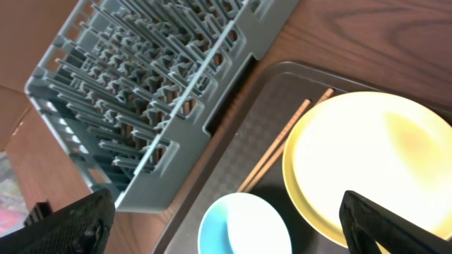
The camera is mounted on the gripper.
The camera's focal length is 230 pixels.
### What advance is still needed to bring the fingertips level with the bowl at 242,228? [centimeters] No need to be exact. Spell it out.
sixteen centimetres

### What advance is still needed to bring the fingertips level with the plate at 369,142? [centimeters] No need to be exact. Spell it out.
eighteen centimetres

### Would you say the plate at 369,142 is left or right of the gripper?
right

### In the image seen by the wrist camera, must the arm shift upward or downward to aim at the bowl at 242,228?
down

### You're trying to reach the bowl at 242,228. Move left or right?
right

